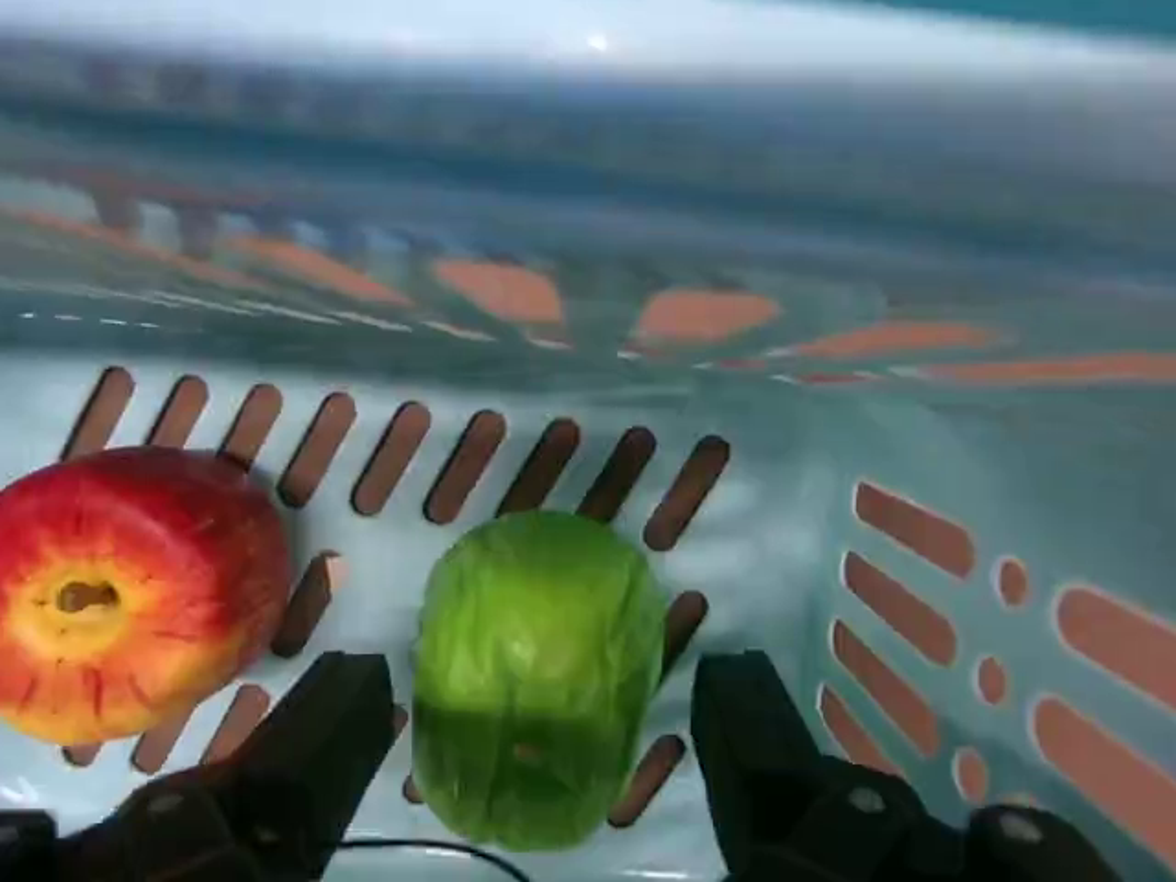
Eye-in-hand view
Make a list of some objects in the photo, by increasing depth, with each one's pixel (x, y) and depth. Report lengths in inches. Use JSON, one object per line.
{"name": "green cabbage", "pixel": [541, 644], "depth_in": 5.7}
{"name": "red apple", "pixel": [136, 585], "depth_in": 6.1}

